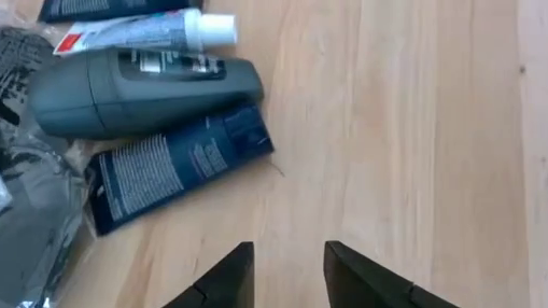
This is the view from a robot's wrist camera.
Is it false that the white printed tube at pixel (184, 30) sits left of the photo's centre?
No.
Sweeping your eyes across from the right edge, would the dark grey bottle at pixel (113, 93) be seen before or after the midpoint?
After.
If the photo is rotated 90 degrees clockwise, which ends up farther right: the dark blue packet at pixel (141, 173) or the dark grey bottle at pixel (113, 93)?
The dark grey bottle.
